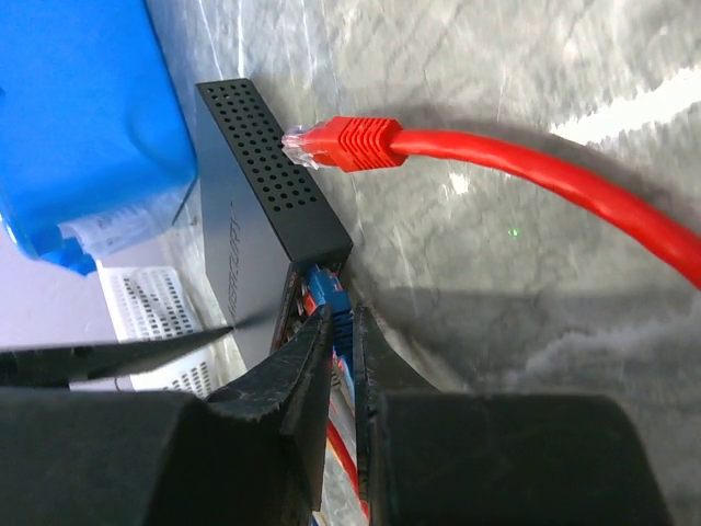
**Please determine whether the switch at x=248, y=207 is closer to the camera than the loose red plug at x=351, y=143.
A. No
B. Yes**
A

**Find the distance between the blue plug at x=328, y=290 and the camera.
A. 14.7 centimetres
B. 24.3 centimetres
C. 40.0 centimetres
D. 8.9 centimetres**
A

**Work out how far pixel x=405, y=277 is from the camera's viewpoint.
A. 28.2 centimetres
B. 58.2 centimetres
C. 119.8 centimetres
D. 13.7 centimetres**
D

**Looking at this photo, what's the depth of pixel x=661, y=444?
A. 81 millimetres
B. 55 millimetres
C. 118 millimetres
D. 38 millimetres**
A

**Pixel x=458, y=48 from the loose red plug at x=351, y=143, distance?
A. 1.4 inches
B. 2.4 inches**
A

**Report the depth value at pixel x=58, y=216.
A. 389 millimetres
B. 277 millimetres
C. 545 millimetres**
B

